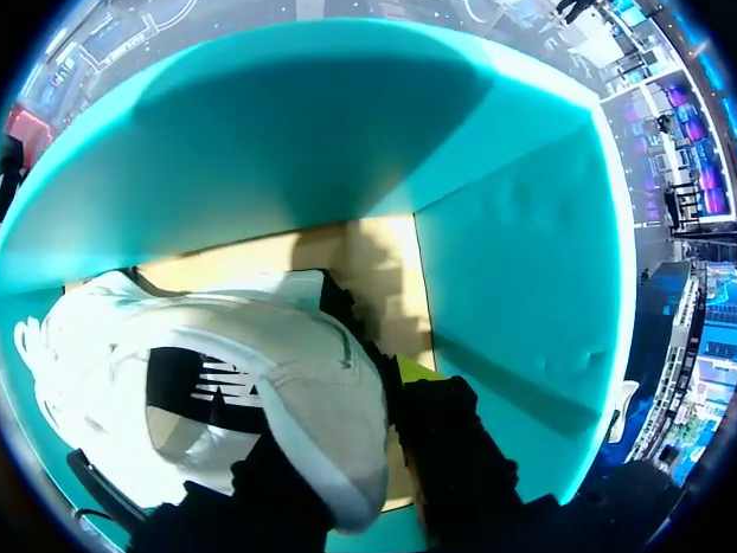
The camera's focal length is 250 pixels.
| farther from camera (the spot at pixel (524, 321) vs the spot at pixel (449, 203)) | The spot at pixel (449, 203) |
| estimated depth of the spot at pixel (523, 436) | 3.0 inches |
| the spot at pixel (489, 328) camera depth | 4.0 inches |
